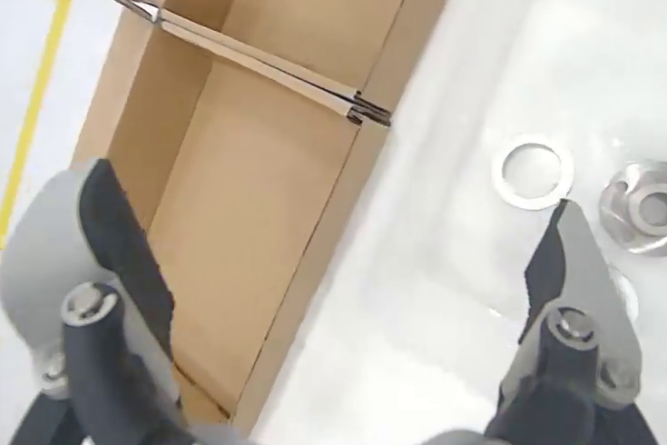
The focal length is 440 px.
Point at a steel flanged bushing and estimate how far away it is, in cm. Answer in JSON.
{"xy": [652, 208], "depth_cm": 24.1}
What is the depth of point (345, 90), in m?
0.278
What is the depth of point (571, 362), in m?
0.075
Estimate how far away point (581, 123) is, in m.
0.275
